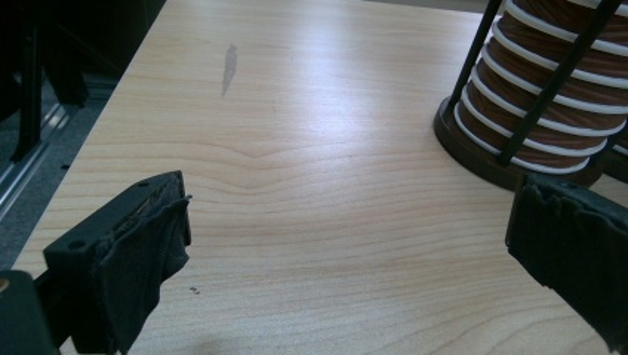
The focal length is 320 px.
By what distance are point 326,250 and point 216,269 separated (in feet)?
0.156

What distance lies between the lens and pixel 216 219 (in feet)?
0.491

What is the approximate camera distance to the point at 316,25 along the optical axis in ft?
1.177

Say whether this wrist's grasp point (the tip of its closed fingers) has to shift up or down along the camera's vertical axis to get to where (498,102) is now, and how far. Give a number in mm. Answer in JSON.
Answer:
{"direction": "up", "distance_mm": 50}

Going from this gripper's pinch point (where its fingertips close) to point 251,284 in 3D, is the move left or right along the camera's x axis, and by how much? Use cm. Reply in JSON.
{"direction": "left", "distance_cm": 3.5}

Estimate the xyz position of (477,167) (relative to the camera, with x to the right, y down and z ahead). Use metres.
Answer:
(0.100, -0.006, 0.195)

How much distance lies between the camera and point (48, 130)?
1104 mm

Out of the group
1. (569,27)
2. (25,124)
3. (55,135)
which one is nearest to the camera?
(569,27)

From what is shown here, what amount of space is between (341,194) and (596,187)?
0.564 ft

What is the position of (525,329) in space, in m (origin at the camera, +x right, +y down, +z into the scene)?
(0.086, 0.061, 0.129)

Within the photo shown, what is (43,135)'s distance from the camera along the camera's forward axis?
1085 millimetres

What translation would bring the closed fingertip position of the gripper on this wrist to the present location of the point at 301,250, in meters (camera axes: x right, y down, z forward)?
(-0.015, 0.025, 0.030)

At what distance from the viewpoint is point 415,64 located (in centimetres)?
31.7

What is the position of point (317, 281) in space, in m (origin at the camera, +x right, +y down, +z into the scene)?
(0.001, 0.043, 0.133)

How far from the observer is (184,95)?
22.2 centimetres

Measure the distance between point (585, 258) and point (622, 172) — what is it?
20.9cm

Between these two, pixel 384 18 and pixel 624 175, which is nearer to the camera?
pixel 624 175

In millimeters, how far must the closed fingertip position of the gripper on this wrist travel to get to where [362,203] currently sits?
58

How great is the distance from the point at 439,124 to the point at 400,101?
0.046 meters

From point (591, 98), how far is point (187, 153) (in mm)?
209

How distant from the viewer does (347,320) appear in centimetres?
12.3

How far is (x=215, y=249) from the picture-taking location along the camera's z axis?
5.46 inches

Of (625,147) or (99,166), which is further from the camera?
(625,147)

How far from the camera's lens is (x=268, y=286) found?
129 mm

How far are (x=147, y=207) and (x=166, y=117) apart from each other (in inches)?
5.82

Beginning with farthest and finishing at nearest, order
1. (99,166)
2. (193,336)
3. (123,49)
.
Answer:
(123,49), (99,166), (193,336)
